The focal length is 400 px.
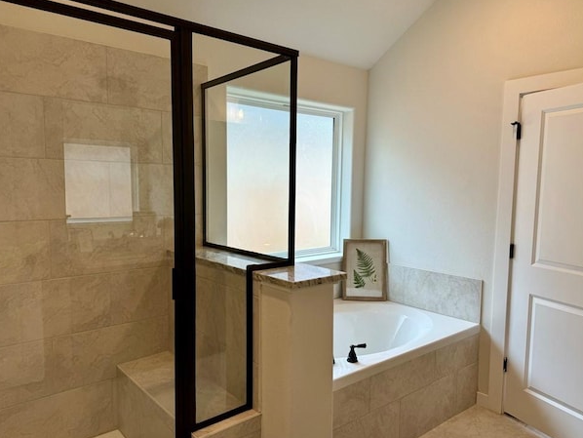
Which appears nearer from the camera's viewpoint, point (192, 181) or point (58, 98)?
point (192, 181)

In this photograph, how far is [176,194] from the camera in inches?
59.4

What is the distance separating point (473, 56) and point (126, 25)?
205 centimetres

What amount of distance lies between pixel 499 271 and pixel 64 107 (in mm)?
2521

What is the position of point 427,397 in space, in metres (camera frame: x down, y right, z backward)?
(1.00, 0.76, -2.28)

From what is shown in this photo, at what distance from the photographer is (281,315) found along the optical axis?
1.53 metres

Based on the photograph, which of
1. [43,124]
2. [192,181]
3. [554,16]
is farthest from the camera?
[554,16]

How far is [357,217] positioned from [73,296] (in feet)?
6.83

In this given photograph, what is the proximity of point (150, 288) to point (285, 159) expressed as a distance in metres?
1.00

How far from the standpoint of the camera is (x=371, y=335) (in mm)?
2808

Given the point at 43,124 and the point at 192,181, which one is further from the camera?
the point at 43,124

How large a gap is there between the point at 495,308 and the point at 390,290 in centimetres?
79

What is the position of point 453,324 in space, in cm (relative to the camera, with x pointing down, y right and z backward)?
(66, 102, -255)

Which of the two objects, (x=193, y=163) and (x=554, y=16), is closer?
(x=193, y=163)

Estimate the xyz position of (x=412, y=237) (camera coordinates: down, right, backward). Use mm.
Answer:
(134, 873, -2926)

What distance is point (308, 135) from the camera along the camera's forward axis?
302 centimetres

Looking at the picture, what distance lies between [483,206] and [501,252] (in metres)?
0.30

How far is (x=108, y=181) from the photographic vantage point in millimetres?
2027

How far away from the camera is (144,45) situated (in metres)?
1.65

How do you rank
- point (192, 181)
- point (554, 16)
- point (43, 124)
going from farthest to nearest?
point (554, 16)
point (43, 124)
point (192, 181)

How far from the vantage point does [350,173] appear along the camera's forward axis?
10.4 feet

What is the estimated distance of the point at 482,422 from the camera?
2.40m

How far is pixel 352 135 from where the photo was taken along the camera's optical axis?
3.12 meters
